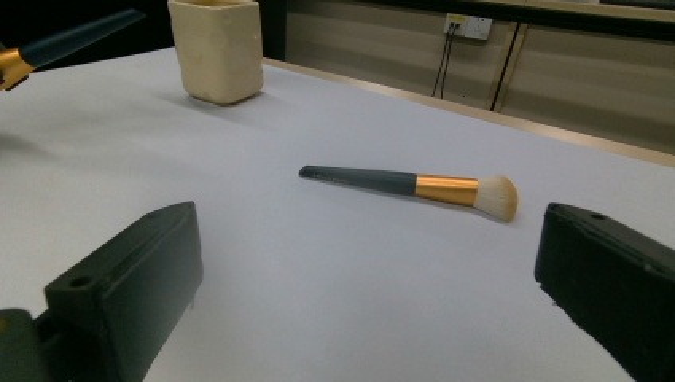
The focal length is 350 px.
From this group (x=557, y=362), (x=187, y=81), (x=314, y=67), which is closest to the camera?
(x=557, y=362)

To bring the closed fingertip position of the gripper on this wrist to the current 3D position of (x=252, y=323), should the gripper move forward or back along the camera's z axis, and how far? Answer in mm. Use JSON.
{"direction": "forward", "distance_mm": 67}

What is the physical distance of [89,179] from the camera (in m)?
0.279

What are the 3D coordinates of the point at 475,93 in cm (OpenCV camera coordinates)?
(57.3, -40.1, 142.3)

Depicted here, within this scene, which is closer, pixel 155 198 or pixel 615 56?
pixel 155 198

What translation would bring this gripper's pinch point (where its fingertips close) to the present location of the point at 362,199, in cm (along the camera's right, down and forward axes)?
(1.2, 0.1, 16.3)

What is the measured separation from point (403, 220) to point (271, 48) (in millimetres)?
1301

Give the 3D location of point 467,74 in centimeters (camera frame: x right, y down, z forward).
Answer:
(53.2, -47.3, 140.2)

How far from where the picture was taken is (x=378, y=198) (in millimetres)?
278

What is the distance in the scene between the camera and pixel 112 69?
0.517 m

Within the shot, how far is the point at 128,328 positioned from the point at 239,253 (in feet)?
0.531

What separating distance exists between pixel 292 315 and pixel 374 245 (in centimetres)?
7.5

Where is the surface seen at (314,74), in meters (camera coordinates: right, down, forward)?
(-0.039, -0.208, 0.618)

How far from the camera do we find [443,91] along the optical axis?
1.482 meters

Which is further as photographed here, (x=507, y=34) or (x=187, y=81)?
(x=507, y=34)

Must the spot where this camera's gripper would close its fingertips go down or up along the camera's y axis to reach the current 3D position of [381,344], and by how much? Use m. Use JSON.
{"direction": "down", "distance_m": 0.071}

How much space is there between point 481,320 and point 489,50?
138.6 cm

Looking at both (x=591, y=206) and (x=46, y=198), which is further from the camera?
(x=591, y=206)

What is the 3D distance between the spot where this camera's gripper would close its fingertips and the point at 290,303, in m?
0.102

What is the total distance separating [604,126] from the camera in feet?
4.156

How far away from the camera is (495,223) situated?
0.847 ft

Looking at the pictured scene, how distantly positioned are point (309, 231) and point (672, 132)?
1.523 m

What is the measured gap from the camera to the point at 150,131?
353mm

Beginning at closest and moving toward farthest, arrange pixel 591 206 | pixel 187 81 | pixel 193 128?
pixel 591 206
pixel 193 128
pixel 187 81

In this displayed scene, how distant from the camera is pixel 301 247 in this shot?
0.744 feet

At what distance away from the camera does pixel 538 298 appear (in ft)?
0.659

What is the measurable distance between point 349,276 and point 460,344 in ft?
0.230
